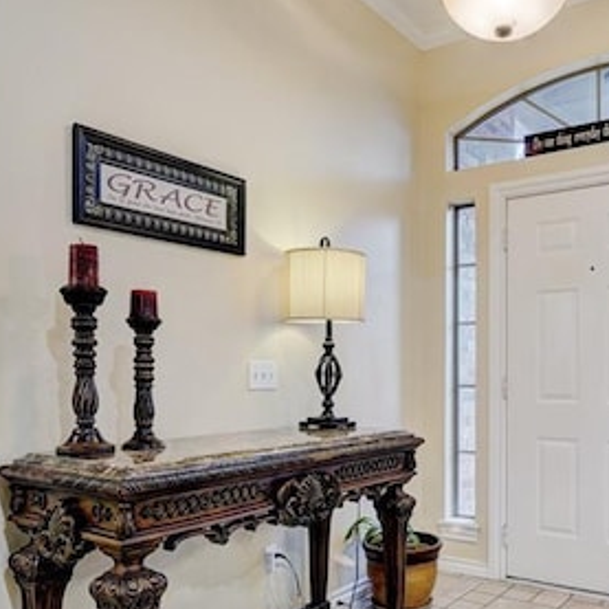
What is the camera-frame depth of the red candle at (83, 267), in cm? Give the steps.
Opposite edges: (83, 242), (83, 286)
Physical size parallel to the image plane ≈ 11.6 cm
Size in pixels = 286 - 242 = 44 px
Focal length ≈ 640 px
Depth = focal length * physical size / size in pixels = 640 * 11.6 / 44 = 168.7 cm
